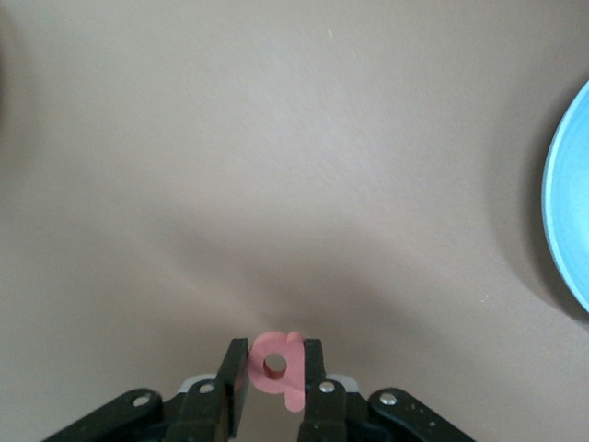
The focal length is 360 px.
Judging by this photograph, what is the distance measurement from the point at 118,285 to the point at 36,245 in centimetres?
6.6

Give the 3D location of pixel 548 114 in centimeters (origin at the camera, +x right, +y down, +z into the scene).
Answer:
(15.4, -6.8, 21.7)

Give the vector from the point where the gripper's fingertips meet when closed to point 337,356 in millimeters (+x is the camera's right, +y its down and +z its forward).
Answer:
(37, 26, 75)

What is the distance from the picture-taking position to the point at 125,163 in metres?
0.240

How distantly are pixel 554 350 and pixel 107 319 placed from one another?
0.301 meters

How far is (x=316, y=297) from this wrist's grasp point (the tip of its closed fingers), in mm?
78

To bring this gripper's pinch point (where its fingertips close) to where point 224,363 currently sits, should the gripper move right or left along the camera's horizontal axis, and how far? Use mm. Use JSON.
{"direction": "left", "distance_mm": 18}

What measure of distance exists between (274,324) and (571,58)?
0.811 ft

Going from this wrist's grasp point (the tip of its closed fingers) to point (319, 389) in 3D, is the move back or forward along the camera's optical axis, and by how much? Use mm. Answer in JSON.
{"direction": "back", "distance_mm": 49}

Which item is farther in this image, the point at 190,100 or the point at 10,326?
the point at 10,326

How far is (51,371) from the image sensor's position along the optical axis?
25.6 cm

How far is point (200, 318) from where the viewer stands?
0.245 metres

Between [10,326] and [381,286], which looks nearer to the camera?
[381,286]

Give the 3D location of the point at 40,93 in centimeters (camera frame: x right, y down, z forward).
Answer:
(-17.5, -9.0, 24.1)

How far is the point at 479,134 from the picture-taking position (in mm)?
221

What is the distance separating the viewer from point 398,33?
22.0 centimetres

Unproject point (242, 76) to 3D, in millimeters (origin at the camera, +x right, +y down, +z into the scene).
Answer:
(-35, -96, 229)

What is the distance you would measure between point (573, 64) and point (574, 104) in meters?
0.038

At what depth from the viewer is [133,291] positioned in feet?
0.810

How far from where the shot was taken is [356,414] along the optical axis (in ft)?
0.360

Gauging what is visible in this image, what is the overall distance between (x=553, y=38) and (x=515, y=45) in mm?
22

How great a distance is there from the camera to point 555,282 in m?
0.224

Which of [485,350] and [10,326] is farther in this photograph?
[10,326]

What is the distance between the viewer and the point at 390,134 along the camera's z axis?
0.738 feet

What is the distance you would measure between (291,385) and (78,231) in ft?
0.618
